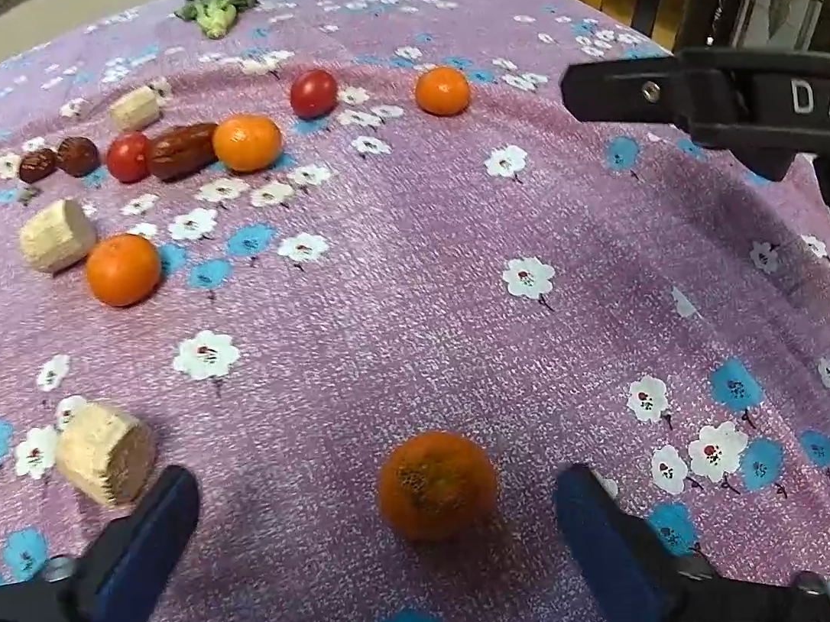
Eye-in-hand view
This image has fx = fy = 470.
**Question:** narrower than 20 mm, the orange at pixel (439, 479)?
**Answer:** no

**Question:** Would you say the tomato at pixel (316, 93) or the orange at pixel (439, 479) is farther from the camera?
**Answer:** the tomato

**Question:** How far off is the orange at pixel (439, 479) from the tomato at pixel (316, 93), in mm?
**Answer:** roughly 233 mm

